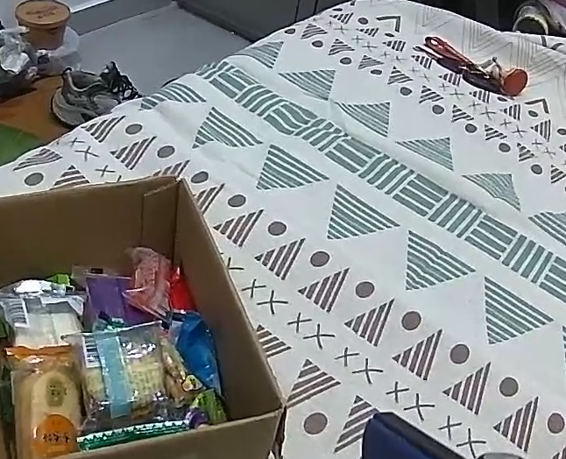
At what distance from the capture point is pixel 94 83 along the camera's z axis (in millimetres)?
1334

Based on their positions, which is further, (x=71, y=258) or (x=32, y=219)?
(x=71, y=258)

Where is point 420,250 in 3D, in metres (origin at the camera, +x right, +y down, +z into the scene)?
(0.125, 0.018, 0.585)

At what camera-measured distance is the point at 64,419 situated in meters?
0.345

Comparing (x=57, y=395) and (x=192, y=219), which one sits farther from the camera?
(x=192, y=219)

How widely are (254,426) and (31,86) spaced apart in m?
1.350

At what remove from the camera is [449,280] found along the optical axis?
22.04 inches

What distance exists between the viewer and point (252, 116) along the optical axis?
699 millimetres

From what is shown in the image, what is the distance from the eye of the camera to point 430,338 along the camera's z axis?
498 mm

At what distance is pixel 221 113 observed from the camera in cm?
69.2

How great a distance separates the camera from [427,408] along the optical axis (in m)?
0.450

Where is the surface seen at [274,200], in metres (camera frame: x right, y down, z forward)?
(-0.007, -0.027, 0.599)

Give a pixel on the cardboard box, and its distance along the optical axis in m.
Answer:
(120, 354), 0.364 m

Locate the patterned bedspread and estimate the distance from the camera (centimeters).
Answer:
(466, 240), 60.6 centimeters

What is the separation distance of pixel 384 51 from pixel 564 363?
511mm

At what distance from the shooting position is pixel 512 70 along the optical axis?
0.850m

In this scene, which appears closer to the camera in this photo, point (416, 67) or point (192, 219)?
point (192, 219)

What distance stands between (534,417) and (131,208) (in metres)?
0.335

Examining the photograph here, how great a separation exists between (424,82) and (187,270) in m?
0.494
